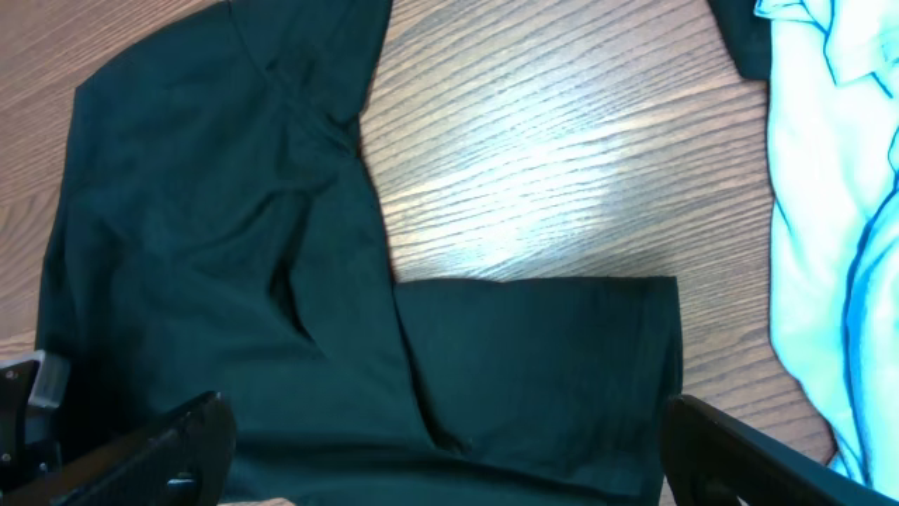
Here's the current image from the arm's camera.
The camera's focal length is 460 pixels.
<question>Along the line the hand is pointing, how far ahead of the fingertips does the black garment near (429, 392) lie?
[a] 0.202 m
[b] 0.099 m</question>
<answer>a</answer>
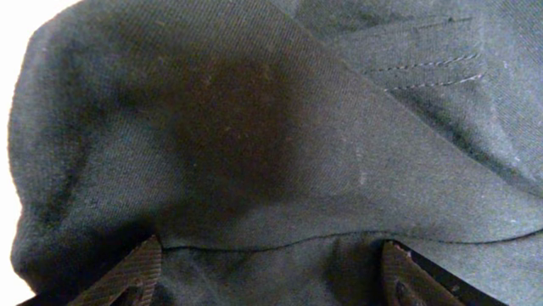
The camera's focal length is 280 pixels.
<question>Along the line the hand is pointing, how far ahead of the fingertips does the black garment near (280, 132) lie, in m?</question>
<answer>0.008 m.</answer>
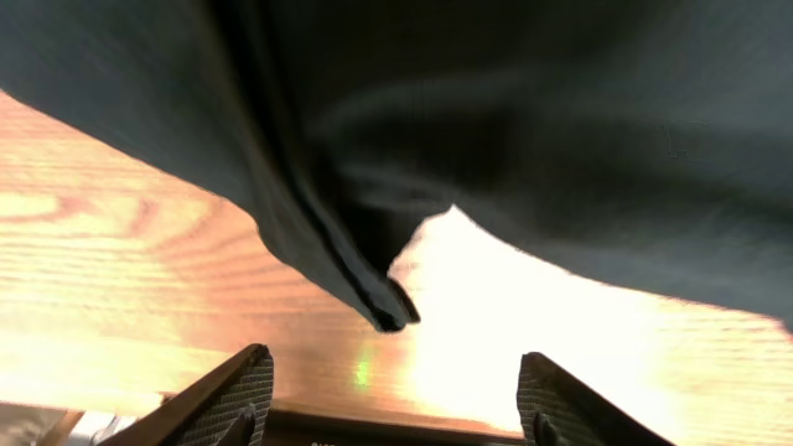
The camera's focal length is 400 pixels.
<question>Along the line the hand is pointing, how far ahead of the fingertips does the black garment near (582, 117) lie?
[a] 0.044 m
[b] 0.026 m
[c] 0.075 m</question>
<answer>a</answer>
